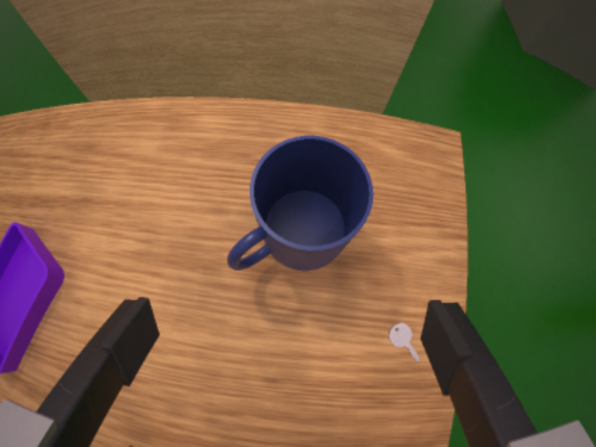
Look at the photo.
am I lined up on the mug to within 1.2 inches
[a] No
[b] Yes
b

How do I get my jaws over to the key? Need all three directions.
[a] right by 4.0 inches, up by 5.4 inches, forward by 6.0 inches
[b] right by 4.0 inches, down by 5.4 inches, forward by 6.0 inches
[c] left by 4.0 inches, up by 5.4 inches, forward by 6.0 inches
[d] left by 4.0 inches, down by 5.4 inches, forward by 6.0 inches
b

Up or down from the gripper's aim in the wrist cam: how far to pixel (320, 395)?
[a] down by 7.2 inches
[b] up by 7.2 inches
a

